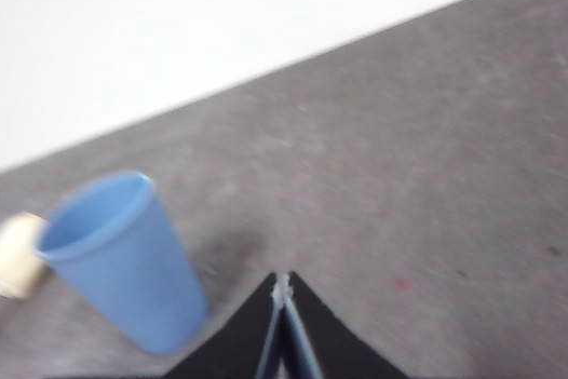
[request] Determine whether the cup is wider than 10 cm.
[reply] no
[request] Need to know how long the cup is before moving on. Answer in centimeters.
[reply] 12.7 cm
